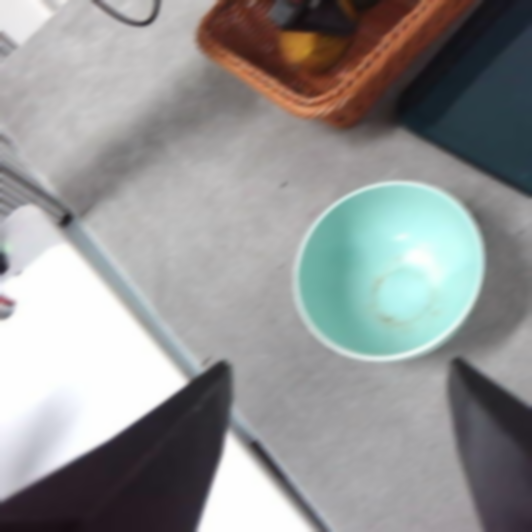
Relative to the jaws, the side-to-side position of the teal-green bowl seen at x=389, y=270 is 3.7cm right.
